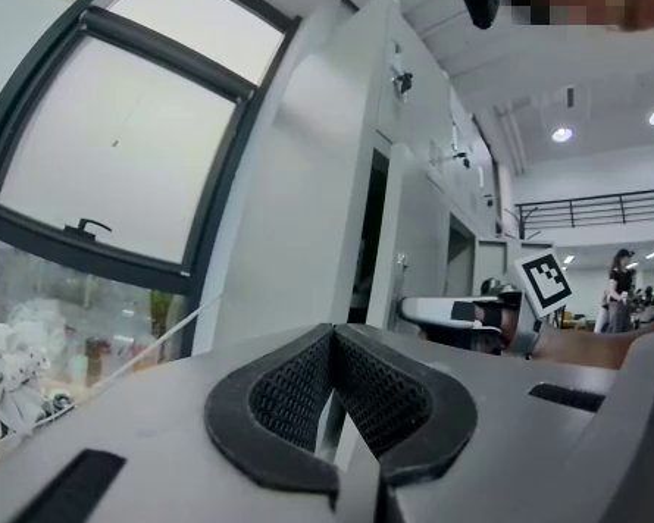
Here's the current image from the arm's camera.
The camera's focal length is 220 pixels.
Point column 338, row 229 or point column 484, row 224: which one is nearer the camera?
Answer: point column 338, row 229
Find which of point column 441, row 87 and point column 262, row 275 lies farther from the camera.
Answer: point column 441, row 87
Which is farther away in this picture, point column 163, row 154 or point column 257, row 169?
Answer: point column 163, row 154
